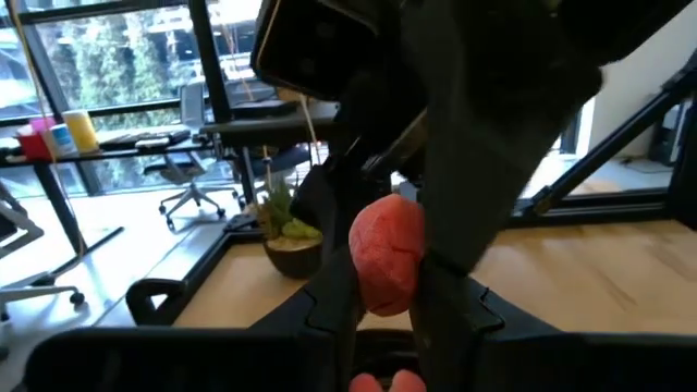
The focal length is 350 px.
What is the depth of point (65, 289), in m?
1.91
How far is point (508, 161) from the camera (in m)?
0.09
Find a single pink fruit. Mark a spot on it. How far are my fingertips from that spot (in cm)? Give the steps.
Where the fingertips would meet: pixel (384, 261), depth ≈ 11.0 cm
Single pink fruit: pixel (387, 253), depth ≈ 8.6 cm
Ahead = object depth - fingertip depth = 8.6 - 11.0 = -2.4 cm
Right of the fingertips ≈ -0.2 cm
Down from the fingertips ≈ -0.6 cm
Distance = sqrt(ahead^2 + right^2 + down^2) = sqrt((-2.4)^2 + (-0.2)^2 + (-0.6)^2) = 2.5 cm
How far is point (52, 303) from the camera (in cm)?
191.8
